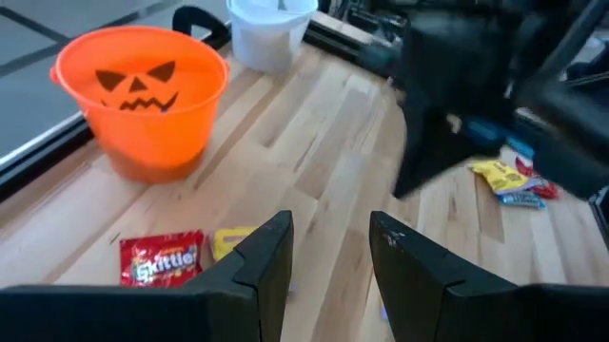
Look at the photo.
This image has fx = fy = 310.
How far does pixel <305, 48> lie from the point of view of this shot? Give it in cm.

64.0 cm.

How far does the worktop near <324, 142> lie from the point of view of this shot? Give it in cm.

46.7 cm.

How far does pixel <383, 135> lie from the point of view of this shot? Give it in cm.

51.9 cm.

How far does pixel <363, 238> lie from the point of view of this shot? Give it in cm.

37.4 cm.

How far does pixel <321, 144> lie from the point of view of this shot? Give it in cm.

46.2 cm.

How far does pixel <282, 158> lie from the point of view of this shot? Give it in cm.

42.4 cm.

